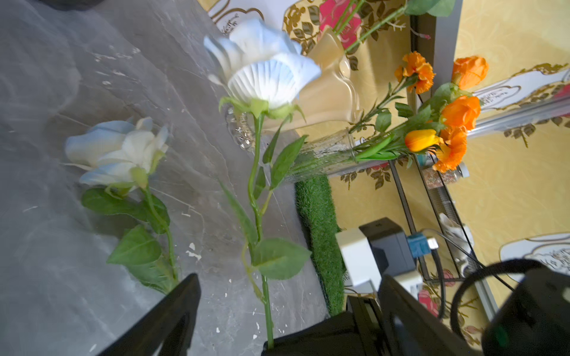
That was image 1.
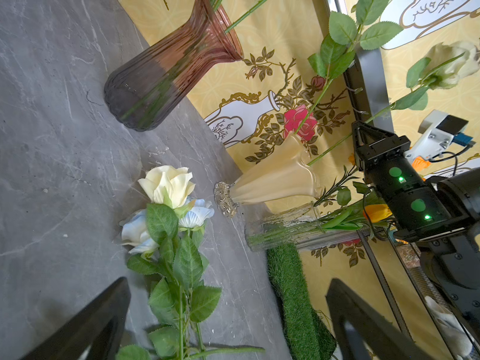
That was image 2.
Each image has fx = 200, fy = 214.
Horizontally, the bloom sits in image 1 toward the left.
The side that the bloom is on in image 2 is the left.
